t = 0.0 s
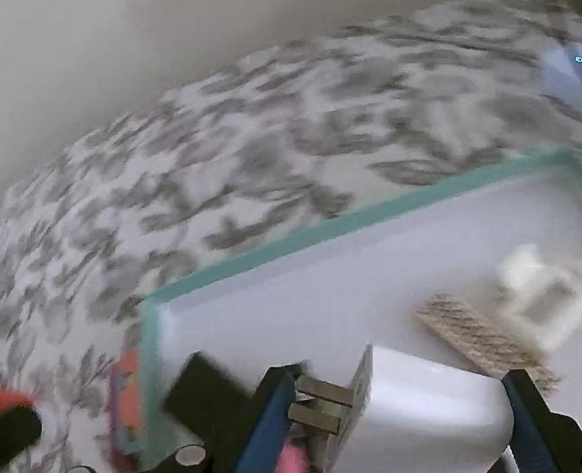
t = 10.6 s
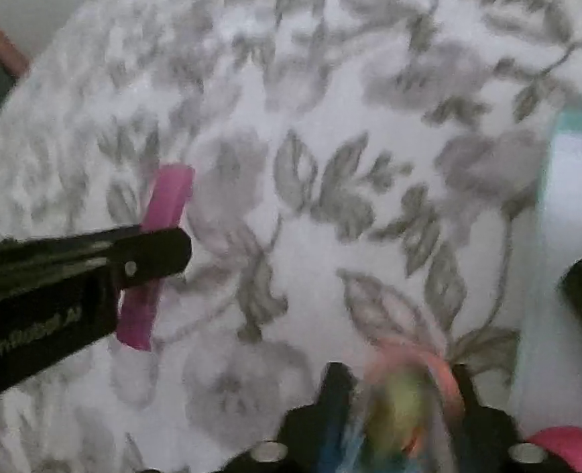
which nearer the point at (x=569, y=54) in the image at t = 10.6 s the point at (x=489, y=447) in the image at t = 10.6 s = the point at (x=489, y=447) in the image at t = 10.6 s
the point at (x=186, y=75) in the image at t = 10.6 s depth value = 32cm
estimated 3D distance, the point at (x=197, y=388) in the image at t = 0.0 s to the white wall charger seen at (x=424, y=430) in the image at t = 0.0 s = 15cm
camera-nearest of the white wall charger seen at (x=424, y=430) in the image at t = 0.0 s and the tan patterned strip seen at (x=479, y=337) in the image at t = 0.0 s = the white wall charger
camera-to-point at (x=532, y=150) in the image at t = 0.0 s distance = 24cm
